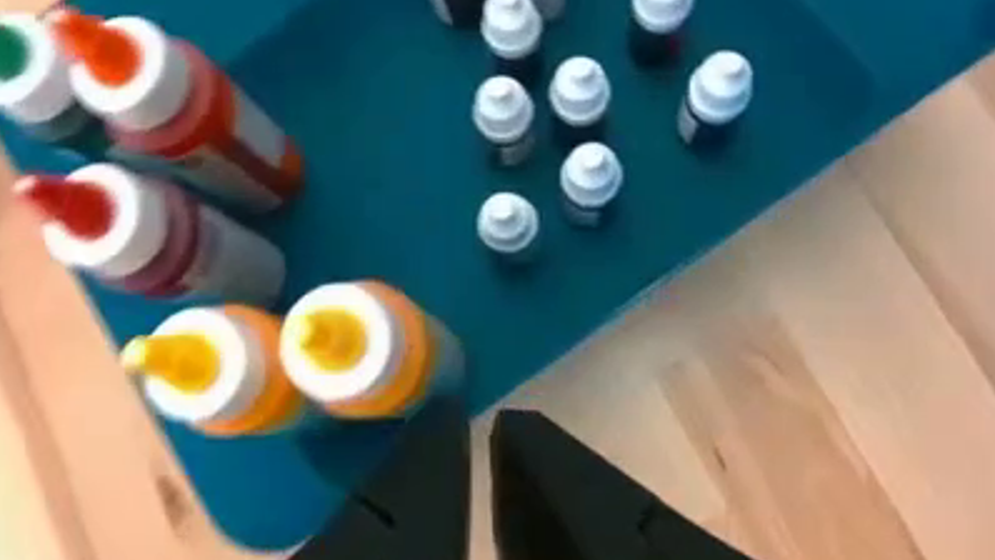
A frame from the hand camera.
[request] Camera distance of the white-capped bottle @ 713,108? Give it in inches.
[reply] Approximately 9.5 in
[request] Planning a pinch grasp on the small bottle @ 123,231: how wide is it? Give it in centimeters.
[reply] Approximately 3.0 cm
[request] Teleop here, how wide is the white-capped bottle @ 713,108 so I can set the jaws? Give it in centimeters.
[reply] Approximately 1.8 cm
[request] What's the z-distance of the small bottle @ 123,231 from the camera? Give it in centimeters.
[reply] Approximately 20.5 cm
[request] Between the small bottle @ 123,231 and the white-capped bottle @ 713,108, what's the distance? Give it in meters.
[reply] Approximately 0.172 m
